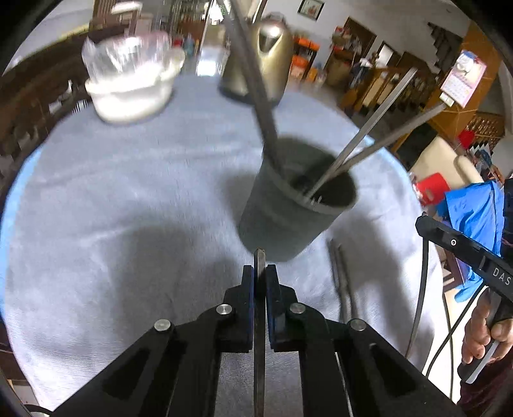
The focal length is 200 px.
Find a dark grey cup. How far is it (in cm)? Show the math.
Pixel: (280, 223)
Endpoints: (260, 168), (318, 234)
Size in the image = √((318 - 260)² + (234 - 168)²) = 88 px
True size ≈ 6.4 cm
Depth = focal length · true size / size in the image = 200 · 6.4 / 88 = 14.5 cm
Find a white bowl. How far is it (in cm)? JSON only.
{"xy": [118, 103], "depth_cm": 21.3}
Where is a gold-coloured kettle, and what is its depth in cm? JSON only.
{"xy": [276, 54], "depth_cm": 29.4}
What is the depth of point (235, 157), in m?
0.266
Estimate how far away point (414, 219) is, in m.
0.326
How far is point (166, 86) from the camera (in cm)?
26.0
